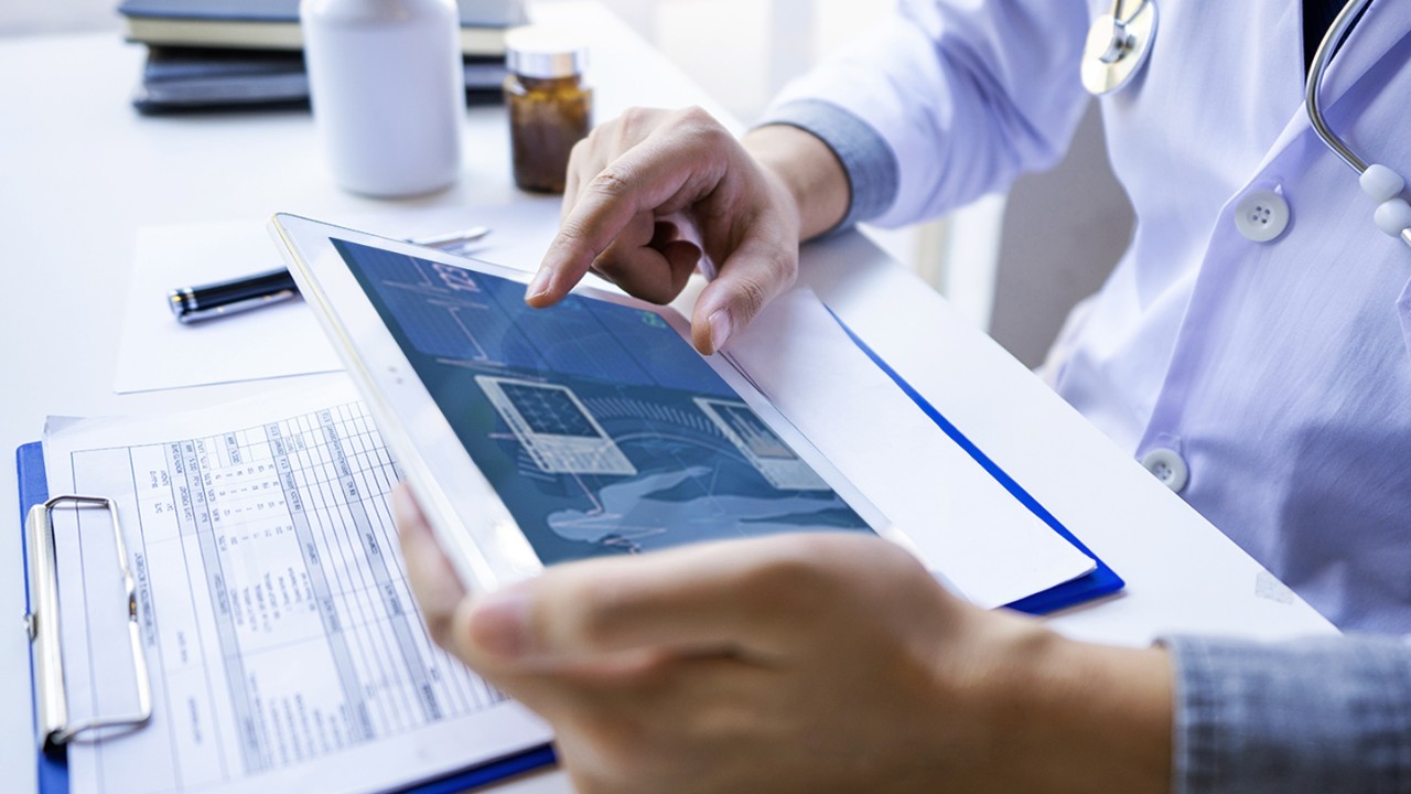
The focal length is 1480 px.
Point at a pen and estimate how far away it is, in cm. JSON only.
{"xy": [273, 286], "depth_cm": 65.5}
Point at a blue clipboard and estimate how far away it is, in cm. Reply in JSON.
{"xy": [1041, 599], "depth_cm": 47.3}
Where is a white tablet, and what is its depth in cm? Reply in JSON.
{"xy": [553, 412], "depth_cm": 48.5}
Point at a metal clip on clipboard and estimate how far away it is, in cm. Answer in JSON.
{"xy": [50, 629], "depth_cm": 44.6}
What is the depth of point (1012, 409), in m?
0.570
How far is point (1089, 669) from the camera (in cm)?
41.6
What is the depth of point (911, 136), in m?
0.740
